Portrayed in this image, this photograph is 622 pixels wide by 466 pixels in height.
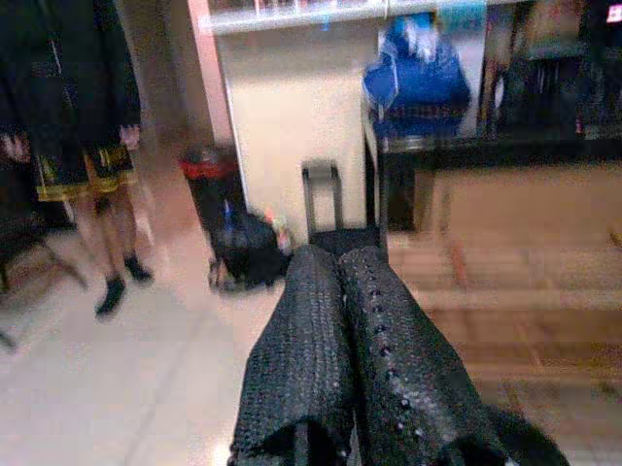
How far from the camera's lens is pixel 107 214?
1506mm

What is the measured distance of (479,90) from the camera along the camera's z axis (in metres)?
1.22

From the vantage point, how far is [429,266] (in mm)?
792

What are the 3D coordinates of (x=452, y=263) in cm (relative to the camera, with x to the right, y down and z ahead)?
(28.4, 6.9, 78.8)

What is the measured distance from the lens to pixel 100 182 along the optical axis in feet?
4.61

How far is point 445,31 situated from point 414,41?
0.431ft

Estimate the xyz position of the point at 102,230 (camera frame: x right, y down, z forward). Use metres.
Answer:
(-0.779, 0.005, 1.470)

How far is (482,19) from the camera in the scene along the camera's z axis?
1137 millimetres

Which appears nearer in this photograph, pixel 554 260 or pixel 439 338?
pixel 439 338

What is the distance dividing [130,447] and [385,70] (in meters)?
1.19

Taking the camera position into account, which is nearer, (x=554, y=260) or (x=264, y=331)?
(x=264, y=331)

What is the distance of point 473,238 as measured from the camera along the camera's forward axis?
2.924ft

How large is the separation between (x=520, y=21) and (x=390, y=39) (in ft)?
1.27

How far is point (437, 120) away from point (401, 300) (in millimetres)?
1000

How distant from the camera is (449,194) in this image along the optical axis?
33.87 inches

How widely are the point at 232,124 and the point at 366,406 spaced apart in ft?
4.99

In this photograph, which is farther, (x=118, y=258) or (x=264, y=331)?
(x=118, y=258)

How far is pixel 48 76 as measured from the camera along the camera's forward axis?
3.826 ft

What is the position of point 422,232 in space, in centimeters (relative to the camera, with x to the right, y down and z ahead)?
(25.4, 0.8, 89.6)

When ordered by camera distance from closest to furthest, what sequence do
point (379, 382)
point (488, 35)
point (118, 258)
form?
point (379, 382)
point (488, 35)
point (118, 258)

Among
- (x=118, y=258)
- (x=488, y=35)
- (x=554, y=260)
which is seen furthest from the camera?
(x=118, y=258)

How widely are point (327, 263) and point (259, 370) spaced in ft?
0.10

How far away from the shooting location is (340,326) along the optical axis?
0.07 m
